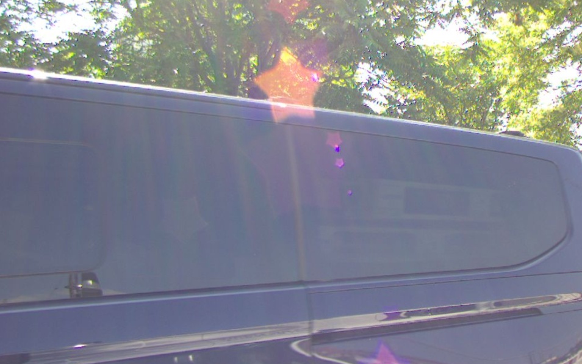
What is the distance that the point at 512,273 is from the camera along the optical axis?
7.36 feet

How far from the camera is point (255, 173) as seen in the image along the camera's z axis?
2.00 meters

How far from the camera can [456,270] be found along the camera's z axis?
86.5 inches

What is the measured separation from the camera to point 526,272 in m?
2.30

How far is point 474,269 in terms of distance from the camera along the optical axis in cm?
226

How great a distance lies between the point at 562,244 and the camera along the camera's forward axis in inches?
113
